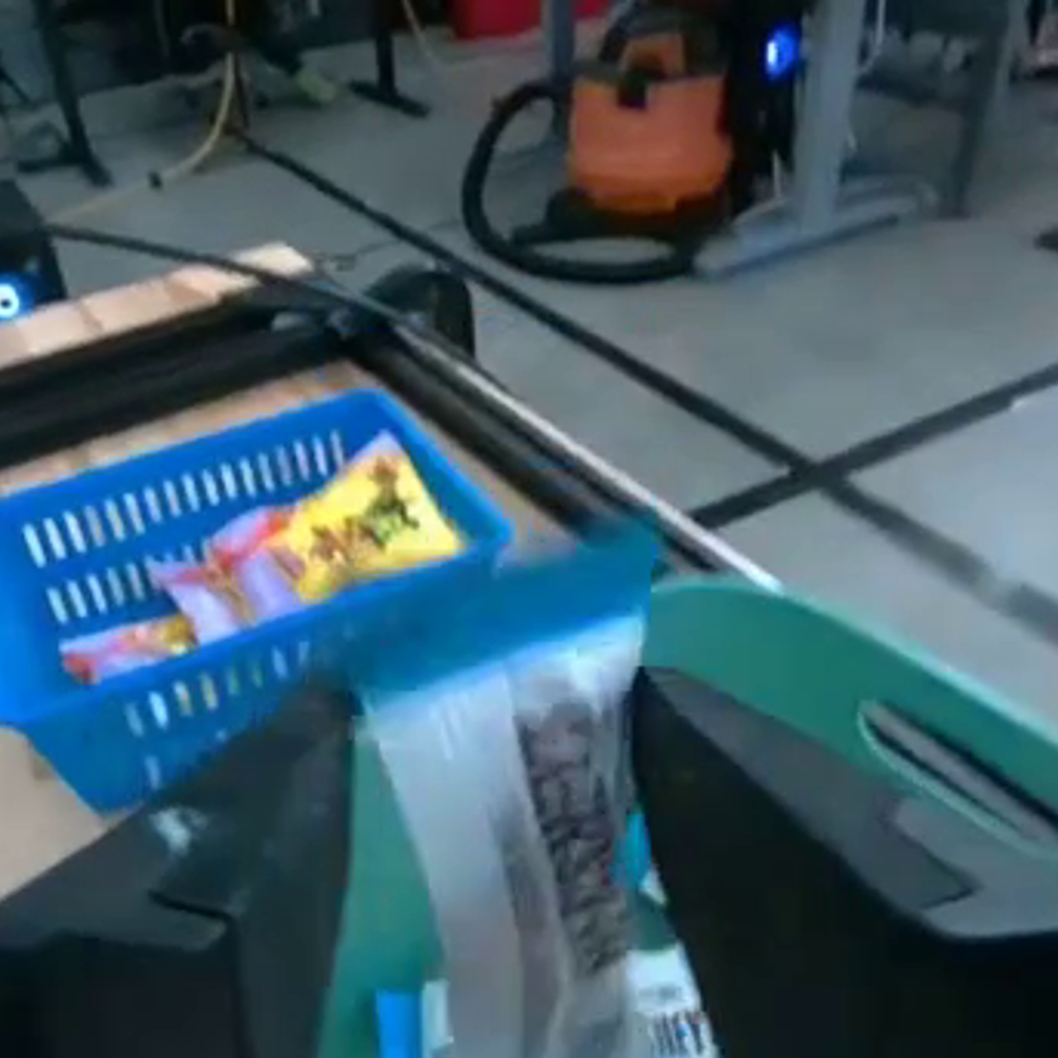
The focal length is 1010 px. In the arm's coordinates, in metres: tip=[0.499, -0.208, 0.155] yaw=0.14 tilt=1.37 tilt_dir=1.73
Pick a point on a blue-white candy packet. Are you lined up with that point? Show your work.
Blue-white candy packet: at (544, 831)
Going straight down, the gripper lands at: (520, 721)
Offset right in the picture ≈ 0.002 m
Offset up in the picture ≈ -0.007 m
Picture right, in the arm's axes = (cos(yaw), sin(yaw)) = (cos(0.14), sin(0.14)) = (0.990, 0.140)
Picture up, in the arm's axes = (-sin(yaw), cos(yaw)) = (-0.140, 0.990)
Move = offset right × picture right + offset up × picture up = 0.002 × (0.990, 0.140) + (-0.007) × (-0.140, 0.990) = (0.003, -0.007) m
Goal = tip + move = (0.499, -0.208) + (0.003, -0.007) = (0.502, -0.215) m
Length of the move = √(0.003² + (-0.007)²) = 0.008 m
Lined up (within 0.02 m)? 0.008 < 0.02, so yes
